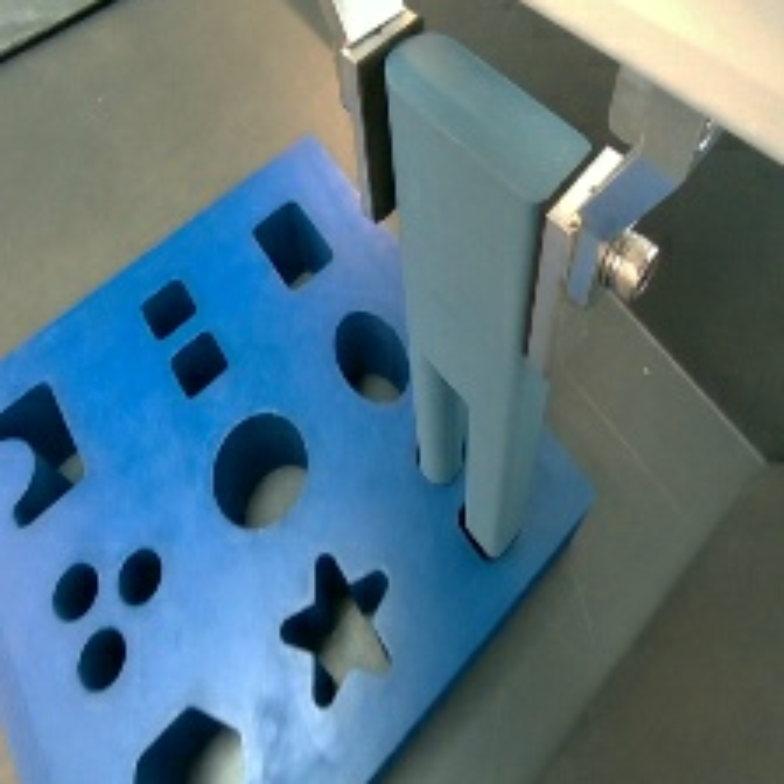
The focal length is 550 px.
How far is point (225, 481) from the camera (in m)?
0.263
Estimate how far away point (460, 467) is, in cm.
24.7
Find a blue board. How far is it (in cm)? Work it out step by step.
Pixel: (145, 617)
Opposite edges: (53, 326), (394, 753)
Size in pixels = sqrt((394 - 53)**2 + (753 - 326)**2) = 546 px
Real size ~ 23.2 cm
Distance = focal length * real size / size in pixels = 550 * 23.2 / 546 = 23.4 cm
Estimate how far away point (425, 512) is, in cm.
24.4
